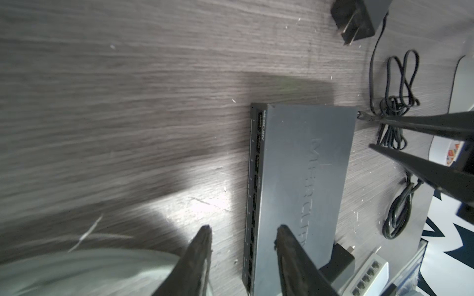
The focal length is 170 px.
does the gripper need to shift right to line up with the black adapter @ column 358, row 15
Answer in JSON. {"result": true}
Tell me the distance from the camera to the black adapter @ column 358, row 15. Measure in mm. Answer in JSON. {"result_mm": 133}
